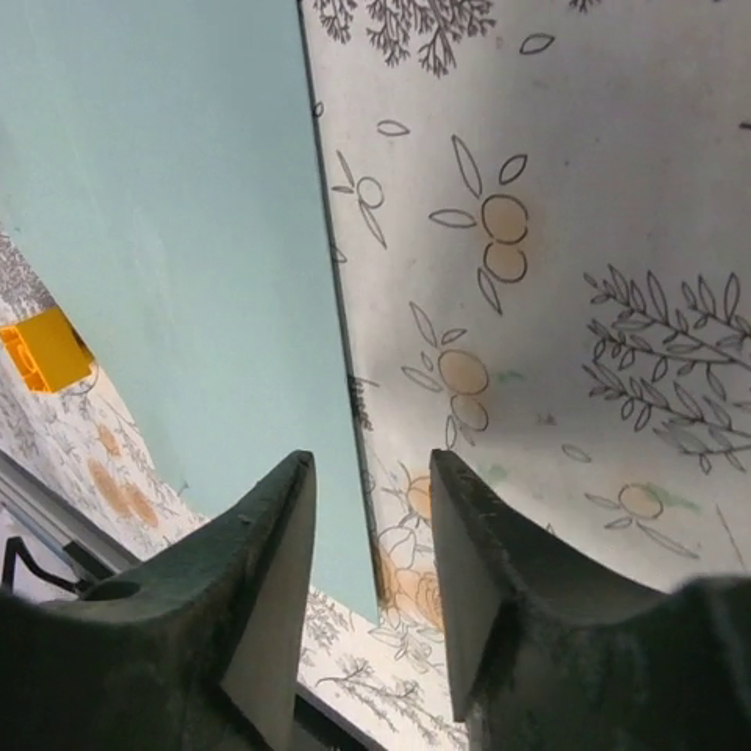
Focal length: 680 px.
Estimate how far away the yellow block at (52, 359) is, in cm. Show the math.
Actual span ≈ 3.0 cm
Edge pixels: (31, 318), (65, 385)
Span in the image = √((65 − 31)² + (385 − 318)²) = 75 px
Distance from the camera = focal length × actual span ÷ span in the image = 680 × 3.0 ÷ 75 = 27.2 cm
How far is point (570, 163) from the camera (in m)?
0.105
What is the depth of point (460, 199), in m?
0.122
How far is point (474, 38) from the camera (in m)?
0.106
